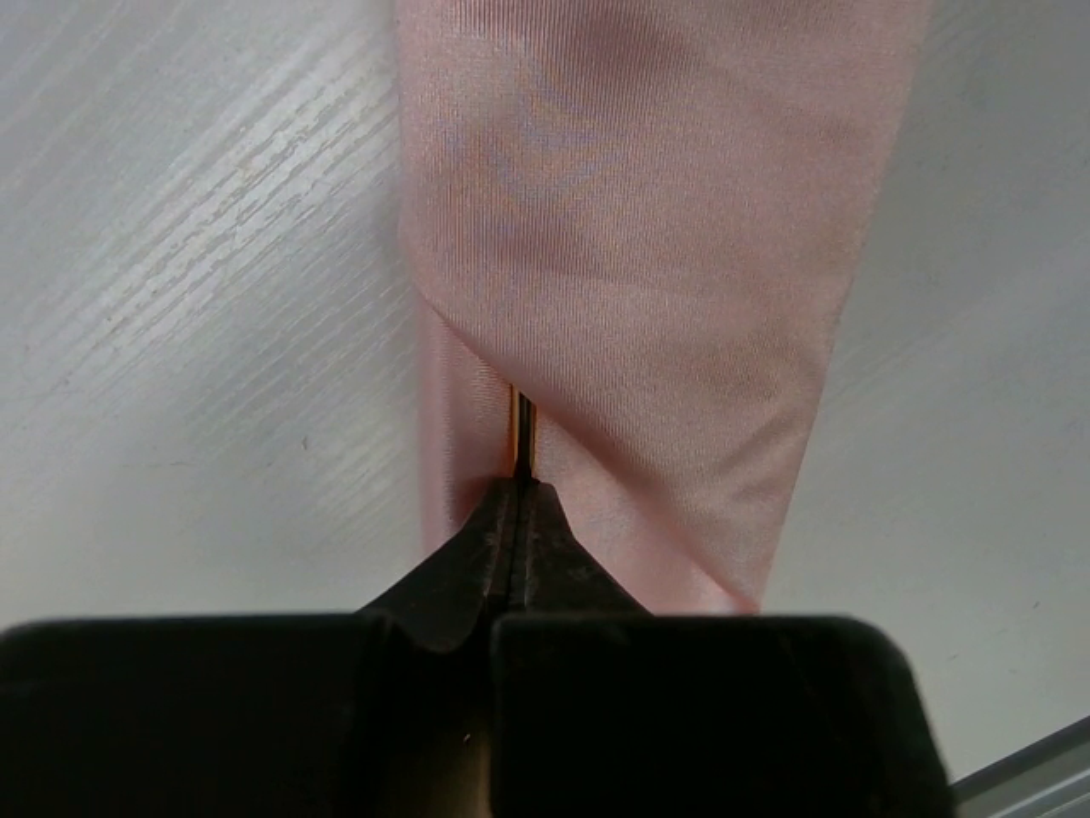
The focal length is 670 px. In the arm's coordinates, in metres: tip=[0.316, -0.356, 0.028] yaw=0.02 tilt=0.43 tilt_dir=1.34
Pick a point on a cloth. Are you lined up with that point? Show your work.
Cloth: at (641, 178)
Going straight down, the gripper lands at: (520, 472)
Error right in the image ≈ 0.025 m
Error up in the image ≈ 0.066 m
Image right, in the arm's axes = (cos(yaw), sin(yaw)) = (cos(0.02), sin(0.02)) = (1.000, 0.020)
Image up, in the arm's axes = (-sin(yaw), cos(yaw)) = (-0.020, 1.000)
Move = error right × image right + error up × image up = 0.025 × (1.000, 0.020) + 0.066 × (-0.020, 1.000) = (0.024, 0.067) m
Goal = tip + move = (0.316, -0.356) + (0.024, 0.067) = (0.340, -0.289) m
Length of the move = √(0.024² + 0.067²) = 0.071 m
Lined up (within 0.02 m)? 0.071 ≥ 0.02, so no
